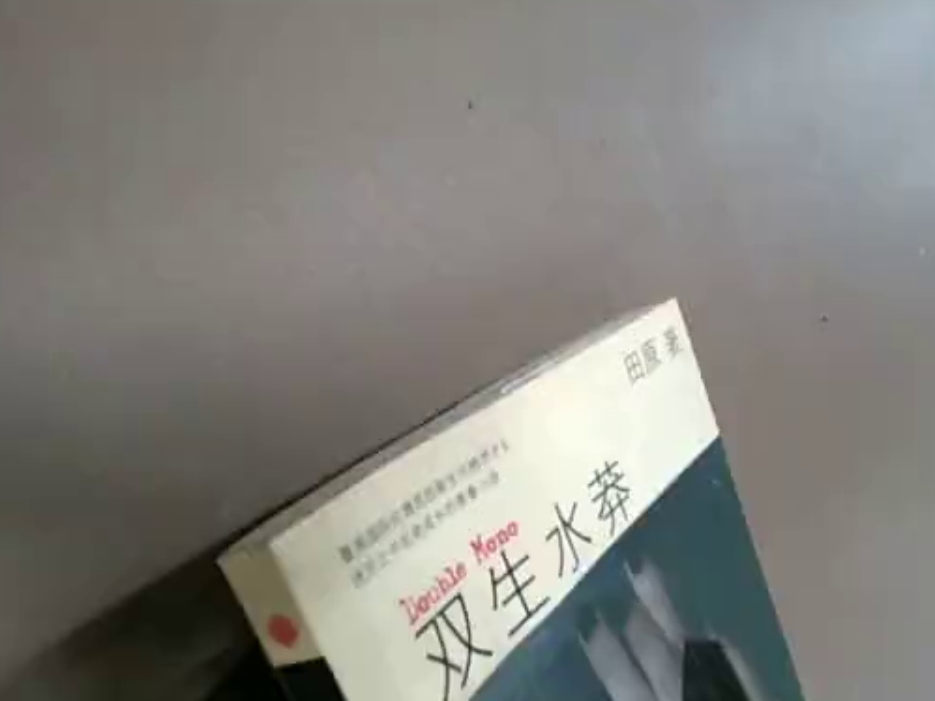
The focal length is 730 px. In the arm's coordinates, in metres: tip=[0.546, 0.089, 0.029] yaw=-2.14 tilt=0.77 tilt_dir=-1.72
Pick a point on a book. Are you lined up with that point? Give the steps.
Book: pixel (548, 580)
Spot straight below the gripper: (493, 654)
Error right in the image ≈ 0.016 m
Error up in the image ≈ 0.015 m
Image right, in the arm's axes = (cos(yaw), sin(yaw)) = (cos(-2.14), sin(-2.14)) = (-0.539, -0.842)
Image up, in the arm's axes = (-sin(yaw), cos(yaw)) = (0.842, -0.539)
Move = error right × image right + error up × image up = 0.016 × (-0.539, -0.842) + 0.015 × (0.842, -0.539) = (0.004, -0.022) m
New position = tip + move = (0.546, 0.089) + (0.004, -0.022) = (0.550, 0.067) m
Length of the move = √(0.004² + (-0.022)²) = 0.022 m
Lined up (within 0.02 m)? 0.022 ≥ 0.02, so no
